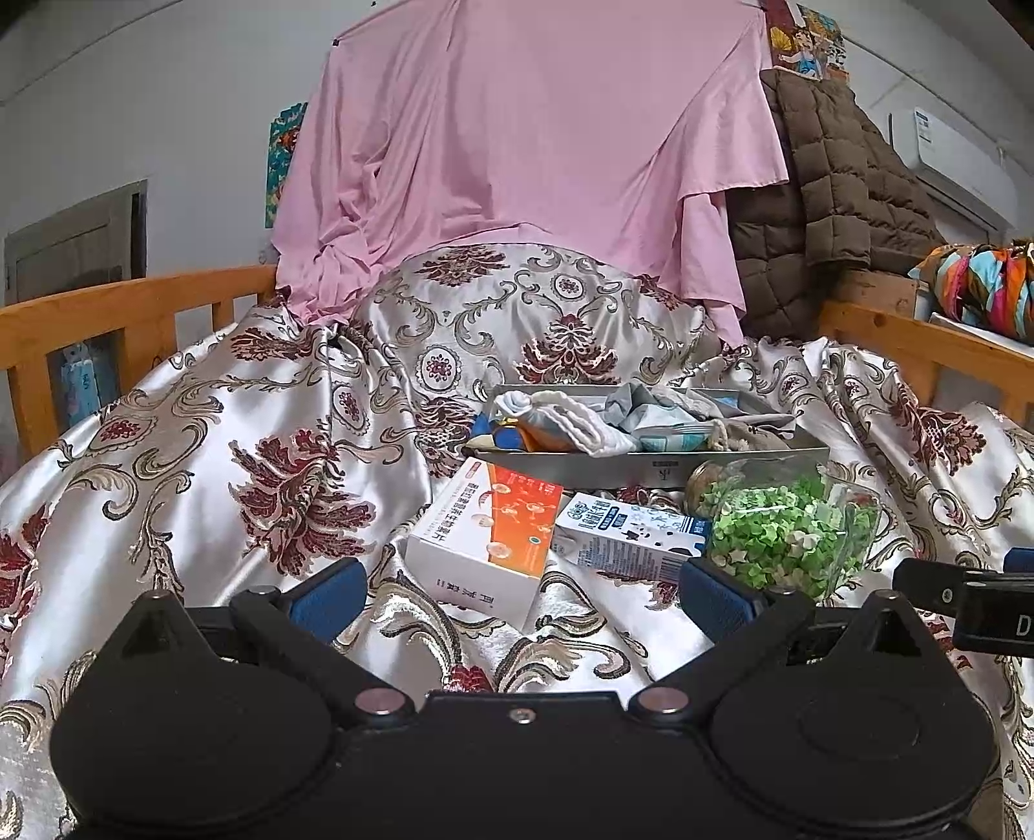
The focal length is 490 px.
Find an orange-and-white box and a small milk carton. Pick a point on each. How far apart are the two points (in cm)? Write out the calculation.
Orange-and-white box: pixel (479, 546), depth ≈ 26.7 cm
Small milk carton: pixel (630, 541), depth ≈ 33.3 cm
Offset in the image plane ≈ 10.1 cm
Depth offset = 33.3 − 26.7 = 6.6 cm
Straight-line distance = √(offset in the image plane² + depth offset²) = √(10.1² + 6.6²) = 12.1 cm
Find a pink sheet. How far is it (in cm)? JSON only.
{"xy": [590, 126], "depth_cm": 105.7}
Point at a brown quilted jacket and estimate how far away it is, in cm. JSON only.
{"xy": [852, 205], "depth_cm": 65.7}
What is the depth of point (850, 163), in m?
0.65
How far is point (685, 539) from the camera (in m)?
0.33
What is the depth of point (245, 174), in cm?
107.7
